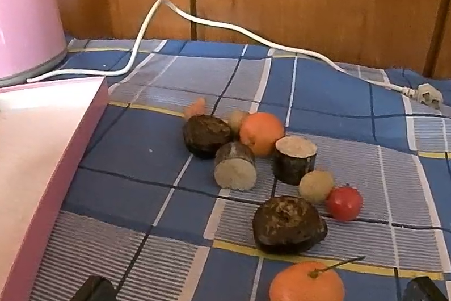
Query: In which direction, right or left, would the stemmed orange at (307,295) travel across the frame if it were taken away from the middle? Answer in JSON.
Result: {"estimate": "right"}
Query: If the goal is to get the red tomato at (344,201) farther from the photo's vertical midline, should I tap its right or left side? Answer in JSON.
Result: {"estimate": "left"}
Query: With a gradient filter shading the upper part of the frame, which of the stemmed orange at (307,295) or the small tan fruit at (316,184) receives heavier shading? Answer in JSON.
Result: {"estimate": "the small tan fruit"}
